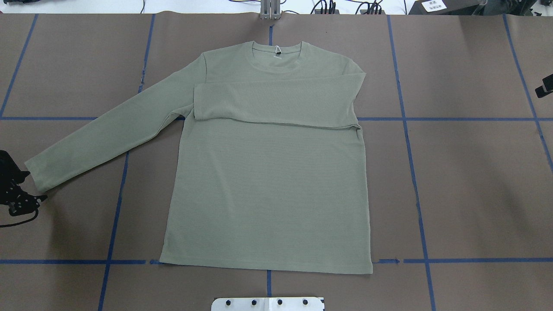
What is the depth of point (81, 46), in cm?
98.1
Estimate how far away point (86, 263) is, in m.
0.751
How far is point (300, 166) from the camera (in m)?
0.847
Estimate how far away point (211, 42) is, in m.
0.992
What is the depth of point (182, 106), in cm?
90.5
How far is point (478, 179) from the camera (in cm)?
83.9
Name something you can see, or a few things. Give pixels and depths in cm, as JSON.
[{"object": "aluminium frame post", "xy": [270, 10], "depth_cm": 98.9}]
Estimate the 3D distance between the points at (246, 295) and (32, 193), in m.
0.634
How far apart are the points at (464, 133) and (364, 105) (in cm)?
30.0
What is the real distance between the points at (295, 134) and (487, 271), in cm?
60.3
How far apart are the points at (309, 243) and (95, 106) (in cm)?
74.1
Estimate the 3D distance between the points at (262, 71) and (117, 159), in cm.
49.8
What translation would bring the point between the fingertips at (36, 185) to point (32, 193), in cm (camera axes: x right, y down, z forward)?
-1.8, 2.1, 1.0
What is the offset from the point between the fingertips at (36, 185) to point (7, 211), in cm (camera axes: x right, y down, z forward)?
-6.8, 6.7, -0.9
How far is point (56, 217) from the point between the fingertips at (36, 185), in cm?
10.3
